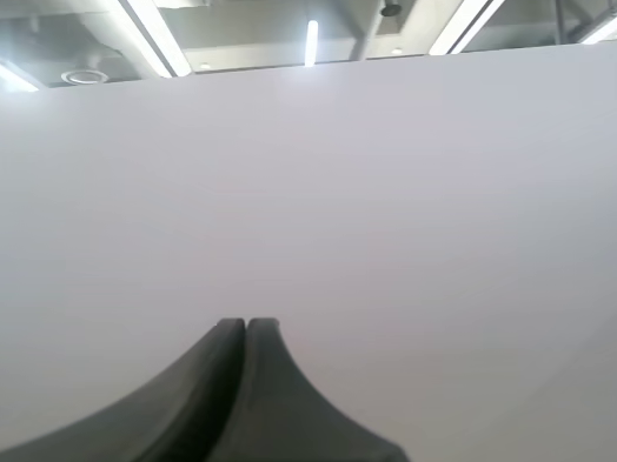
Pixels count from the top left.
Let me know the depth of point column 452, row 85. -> 626 millimeters
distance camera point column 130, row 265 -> 625 millimeters
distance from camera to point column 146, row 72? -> 3759 millimeters
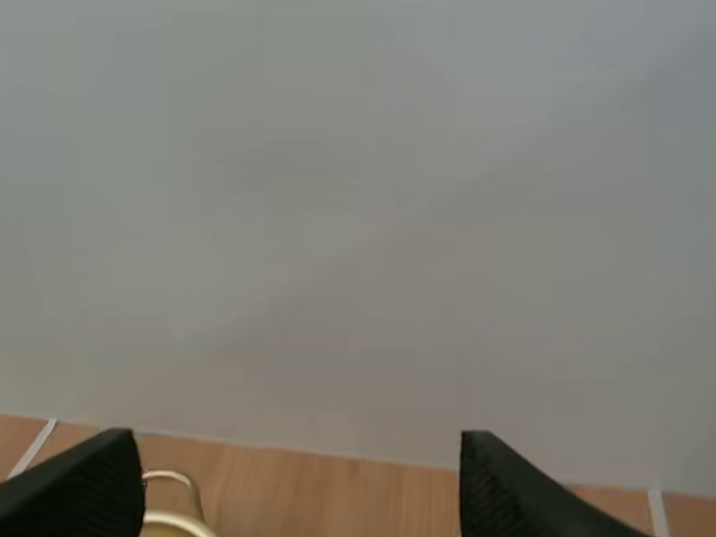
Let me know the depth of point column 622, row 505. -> 497 millimeters
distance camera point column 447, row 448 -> 528 millimeters
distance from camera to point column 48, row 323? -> 529 millimeters
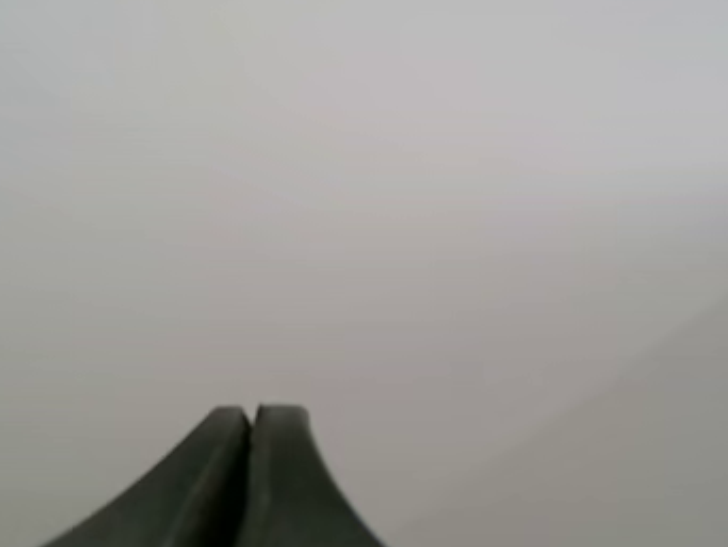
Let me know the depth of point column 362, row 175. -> 563 millimeters
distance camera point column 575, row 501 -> 582 millimeters
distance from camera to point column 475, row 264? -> 572 millimeters
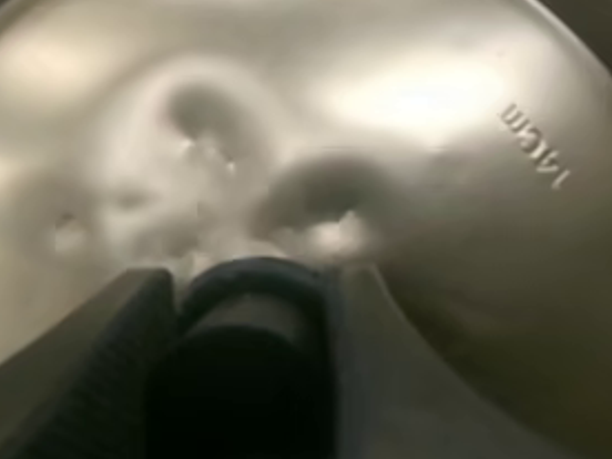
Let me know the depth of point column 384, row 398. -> 83 millimeters
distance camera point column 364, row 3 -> 143 millimeters
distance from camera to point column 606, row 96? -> 142 millimeters
